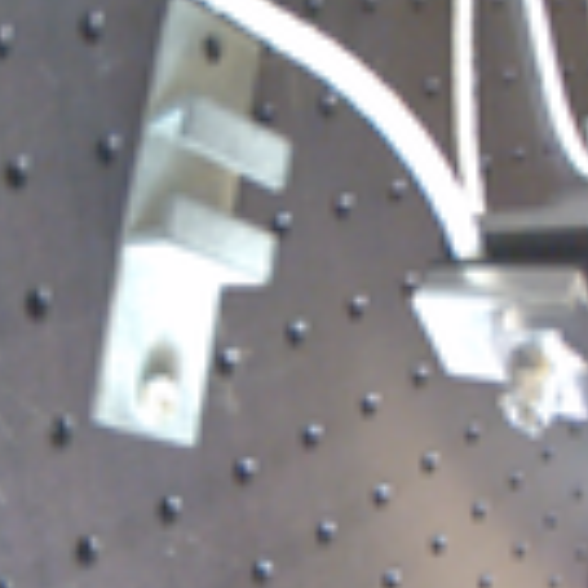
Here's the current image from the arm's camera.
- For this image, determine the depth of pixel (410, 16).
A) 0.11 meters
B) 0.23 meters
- B)
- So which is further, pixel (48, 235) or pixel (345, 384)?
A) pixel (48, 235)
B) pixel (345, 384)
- B)
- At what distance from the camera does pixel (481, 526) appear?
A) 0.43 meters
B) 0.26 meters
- B)
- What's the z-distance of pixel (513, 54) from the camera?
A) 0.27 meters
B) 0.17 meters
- A)
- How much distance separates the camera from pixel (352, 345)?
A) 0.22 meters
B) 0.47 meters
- A)
